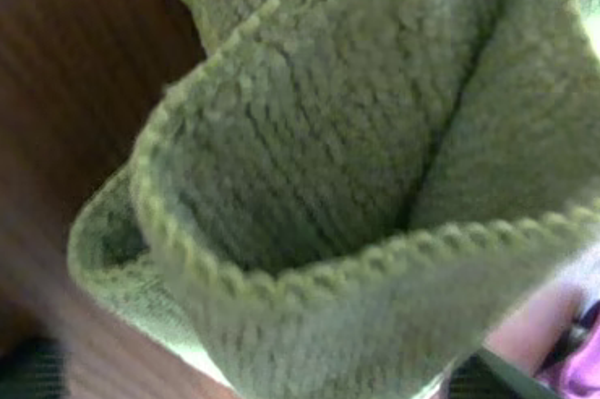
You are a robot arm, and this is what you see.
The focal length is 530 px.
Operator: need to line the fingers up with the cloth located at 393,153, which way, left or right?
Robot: Right.
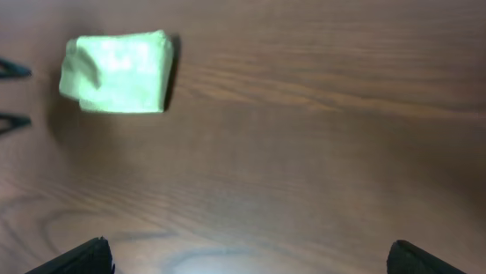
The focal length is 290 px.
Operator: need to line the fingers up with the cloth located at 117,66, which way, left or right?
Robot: Left.
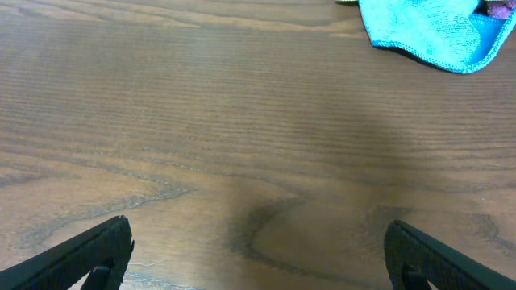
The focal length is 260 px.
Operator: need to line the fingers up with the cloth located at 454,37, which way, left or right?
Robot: Right.
